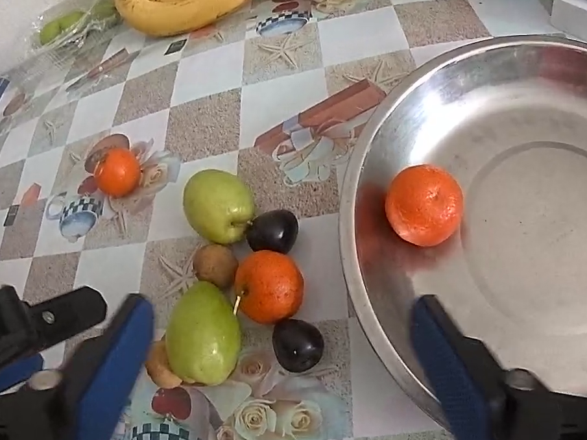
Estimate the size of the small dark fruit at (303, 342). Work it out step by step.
Physical size ≈ 2.3 cm
Opposite edges: (274, 350), (323, 338)
Apparent size = sqrt((323 - 274)^2 + (350 - 338)^2) = 50 px
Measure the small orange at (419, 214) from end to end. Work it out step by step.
Physical size ≈ 3.9 cm
Opposite edges: (409, 242), (439, 167)
Apparent size = sqrt((439 - 409)^2 + (242 - 167)^2) = 81 px
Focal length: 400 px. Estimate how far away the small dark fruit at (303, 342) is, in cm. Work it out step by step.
Distance = focal length * physical size / apparent size = 400 * 2.3 / 50 = 18.4 cm
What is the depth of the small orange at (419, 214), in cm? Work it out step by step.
Distance = focal length * physical size / apparent size = 400 * 3.9 / 81 = 19.3 cm
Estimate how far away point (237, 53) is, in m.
0.330
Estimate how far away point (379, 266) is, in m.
0.182
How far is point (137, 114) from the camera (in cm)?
33.8
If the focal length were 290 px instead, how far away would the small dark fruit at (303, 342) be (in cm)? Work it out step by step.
Distance = focal length * physical size / apparent size = 290 * 2.3 / 50 = 13.3 cm
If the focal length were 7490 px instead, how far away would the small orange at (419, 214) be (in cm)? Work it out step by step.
Distance = focal length * physical size / apparent size = 7490 * 3.9 / 81 = 360.6 cm
